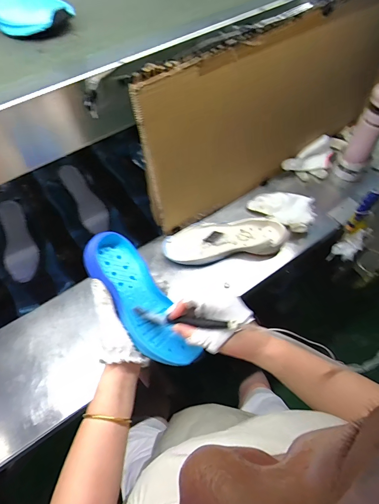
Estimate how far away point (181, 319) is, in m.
0.42
